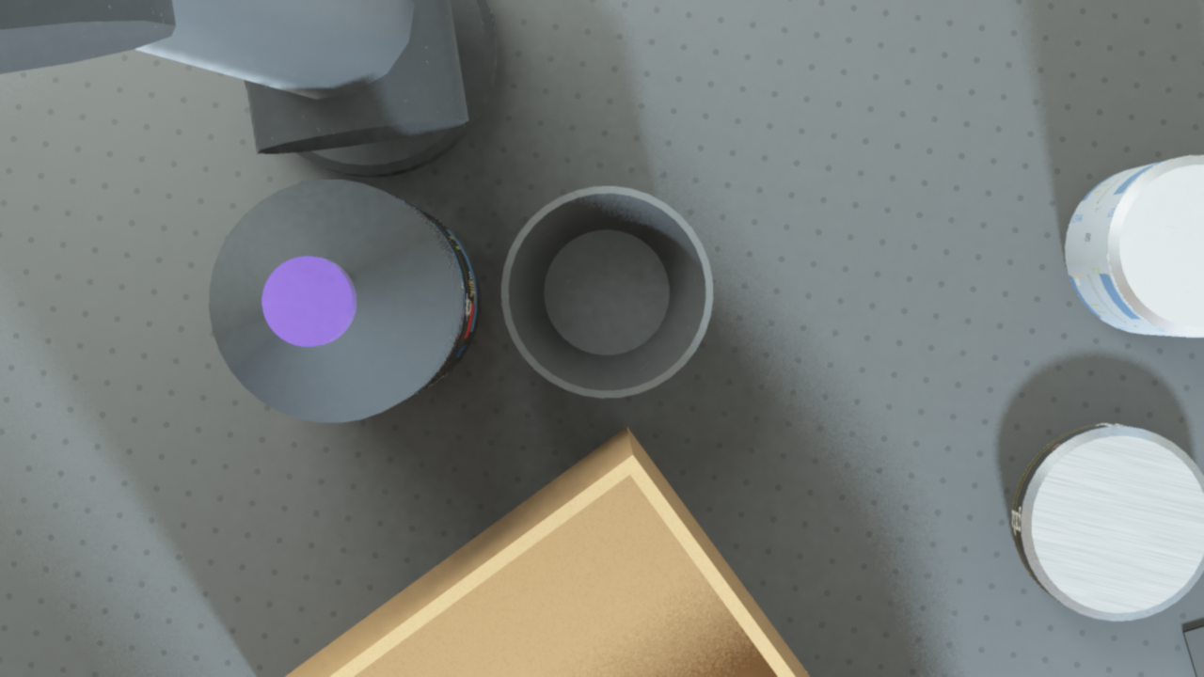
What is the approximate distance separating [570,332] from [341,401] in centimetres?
25.6

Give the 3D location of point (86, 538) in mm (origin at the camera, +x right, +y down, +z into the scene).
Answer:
(-230, 89, 1212)

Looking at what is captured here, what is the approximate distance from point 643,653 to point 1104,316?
252 millimetres

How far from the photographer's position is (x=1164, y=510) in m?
1.18

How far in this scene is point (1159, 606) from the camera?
1.18 meters

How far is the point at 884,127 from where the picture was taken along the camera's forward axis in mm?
1209

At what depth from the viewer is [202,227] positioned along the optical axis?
1.21 metres

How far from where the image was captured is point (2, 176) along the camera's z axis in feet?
3.97

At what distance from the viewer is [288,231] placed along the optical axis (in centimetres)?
94.5

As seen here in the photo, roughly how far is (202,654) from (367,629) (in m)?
0.13

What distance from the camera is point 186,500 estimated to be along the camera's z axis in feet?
3.97

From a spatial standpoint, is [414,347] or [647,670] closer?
[414,347]

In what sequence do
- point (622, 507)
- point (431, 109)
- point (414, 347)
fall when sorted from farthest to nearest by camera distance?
point (622, 507)
point (431, 109)
point (414, 347)

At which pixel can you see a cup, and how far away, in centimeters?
[607,291], 120.6 centimeters

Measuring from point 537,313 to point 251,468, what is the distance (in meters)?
0.15

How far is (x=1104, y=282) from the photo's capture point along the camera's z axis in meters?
1.13

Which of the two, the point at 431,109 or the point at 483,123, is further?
the point at 483,123

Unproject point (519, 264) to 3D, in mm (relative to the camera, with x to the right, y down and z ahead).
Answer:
(-35, -31, 1141)
